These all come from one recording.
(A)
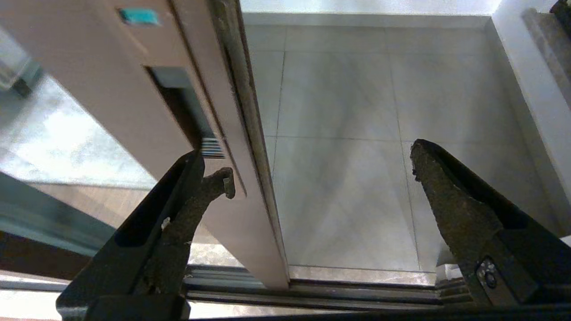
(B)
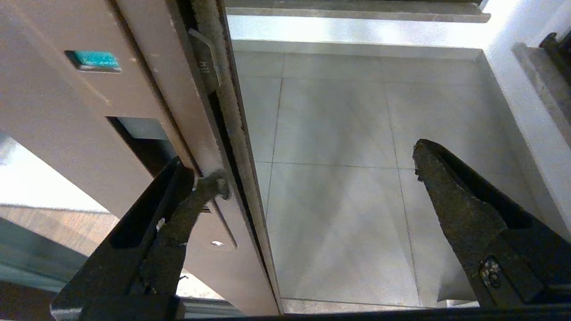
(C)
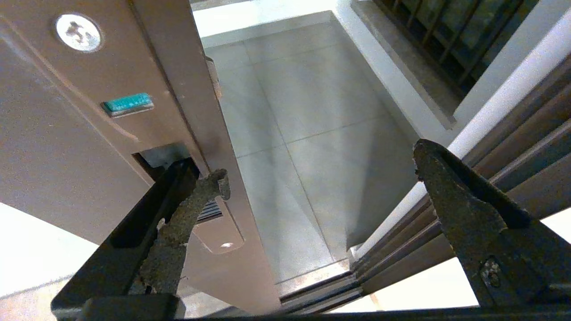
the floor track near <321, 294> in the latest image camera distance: 1.10 m
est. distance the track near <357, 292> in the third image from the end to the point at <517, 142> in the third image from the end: 1.08 m
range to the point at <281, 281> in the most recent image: 1.13 m
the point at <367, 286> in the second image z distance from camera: 1.13 m
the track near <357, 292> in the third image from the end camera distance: 1.10 m
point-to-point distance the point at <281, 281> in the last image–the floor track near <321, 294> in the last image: 0.16 m
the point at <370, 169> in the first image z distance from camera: 1.36 m
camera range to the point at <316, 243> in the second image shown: 1.23 m
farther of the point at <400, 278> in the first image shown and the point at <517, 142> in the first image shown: The point at <517, 142> in the first image shown
